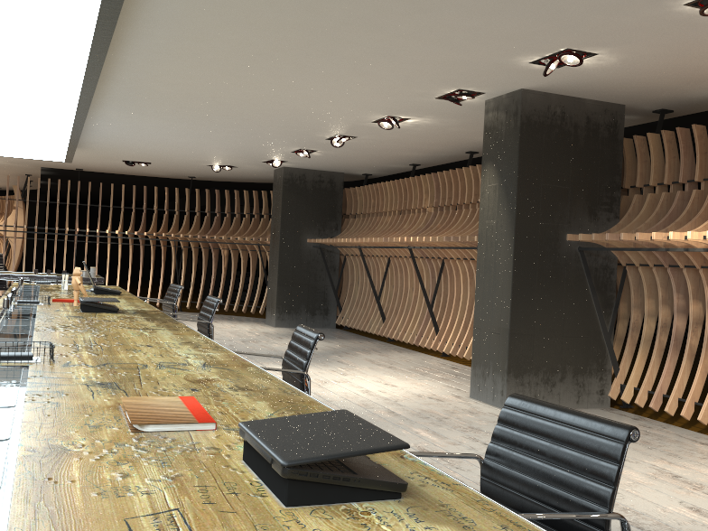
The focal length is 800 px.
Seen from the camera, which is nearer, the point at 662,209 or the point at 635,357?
the point at 662,209

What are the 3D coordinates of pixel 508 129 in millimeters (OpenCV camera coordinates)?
(1367, -1200, 7001)

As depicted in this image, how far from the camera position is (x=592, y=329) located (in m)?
7.16

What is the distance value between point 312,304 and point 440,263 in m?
3.84

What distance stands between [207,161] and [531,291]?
26.8 feet

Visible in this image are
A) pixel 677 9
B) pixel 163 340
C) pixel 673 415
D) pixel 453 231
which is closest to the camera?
pixel 163 340

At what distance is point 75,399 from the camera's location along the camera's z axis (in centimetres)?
245

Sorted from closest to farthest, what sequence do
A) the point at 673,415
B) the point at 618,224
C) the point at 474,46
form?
the point at 474,46, the point at 673,415, the point at 618,224

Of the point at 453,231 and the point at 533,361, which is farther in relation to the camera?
the point at 453,231

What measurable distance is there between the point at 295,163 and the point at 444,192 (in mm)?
3288

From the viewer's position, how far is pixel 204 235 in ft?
52.1

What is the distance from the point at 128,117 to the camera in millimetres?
9674

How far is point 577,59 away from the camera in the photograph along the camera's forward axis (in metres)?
5.69

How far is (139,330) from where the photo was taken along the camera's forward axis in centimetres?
465

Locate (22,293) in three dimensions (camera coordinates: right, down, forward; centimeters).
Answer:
(-304, 25, 749)

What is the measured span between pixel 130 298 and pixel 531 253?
3715 mm

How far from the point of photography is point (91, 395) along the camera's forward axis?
252 cm

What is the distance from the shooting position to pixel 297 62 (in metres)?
6.43

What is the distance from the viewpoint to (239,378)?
3.01m

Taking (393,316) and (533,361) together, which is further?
(393,316)

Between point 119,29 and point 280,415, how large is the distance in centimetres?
430

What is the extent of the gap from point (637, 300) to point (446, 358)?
365 cm

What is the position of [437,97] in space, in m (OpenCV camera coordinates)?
(0.78, -1.56, 7.43)
